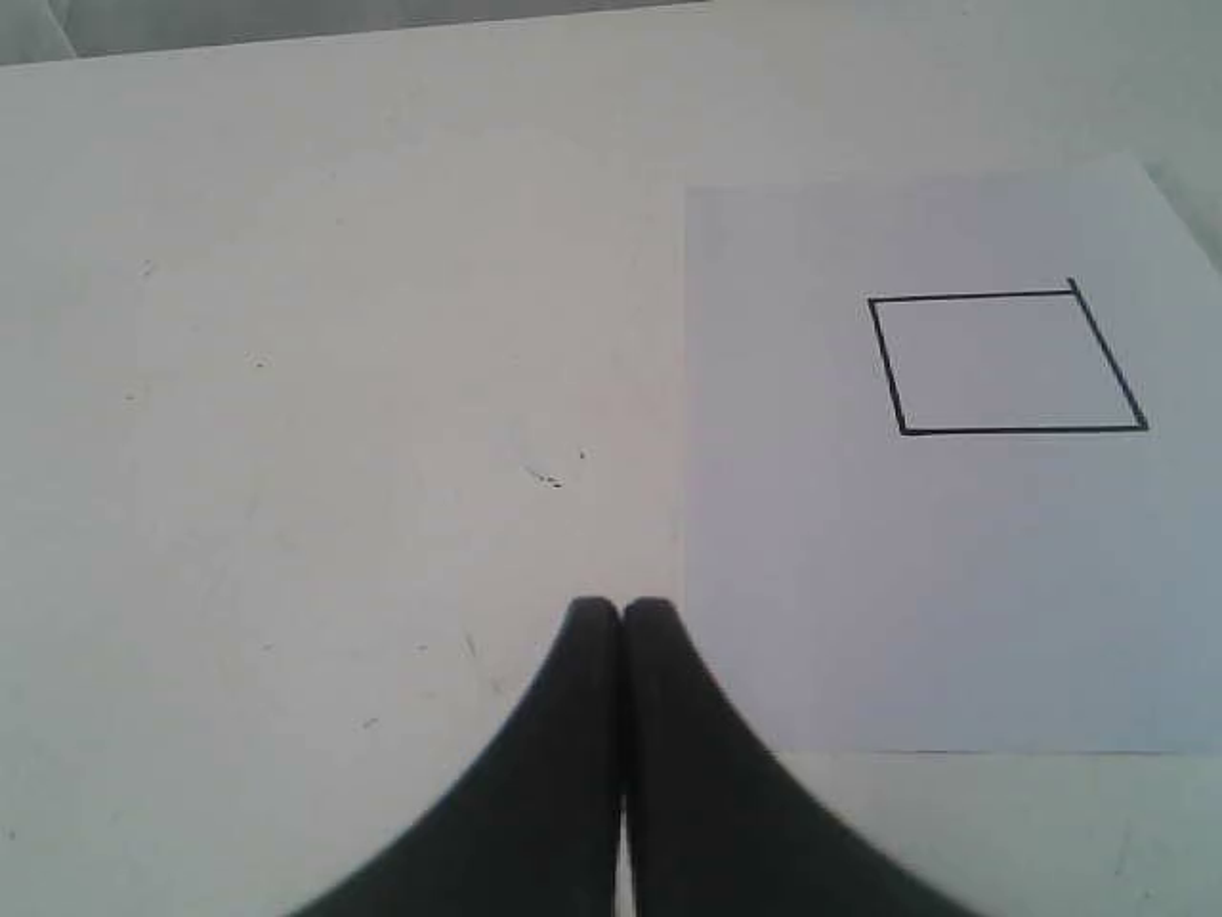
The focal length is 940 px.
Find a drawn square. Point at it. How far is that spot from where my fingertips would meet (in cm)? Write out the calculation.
Where the fingertips would meet: pixel (620, 666), depth ≈ 12.0 cm
Drawn square: pixel (1020, 362), depth ≈ 35.3 cm
Forward = object depth − fingertip depth = 35.3 − 12.0 = 23.3 cm
Right of the fingertips ≈ 15.3 cm
Down from the fingertips ≈ -5.2 cm
Straight-line distance = √(forward² + right² + down²) = √(23.3² + 15.3² + (-5.2)²) = 28.4 cm
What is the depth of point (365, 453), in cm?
35.0
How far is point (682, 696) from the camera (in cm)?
9.0
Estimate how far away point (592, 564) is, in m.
0.300
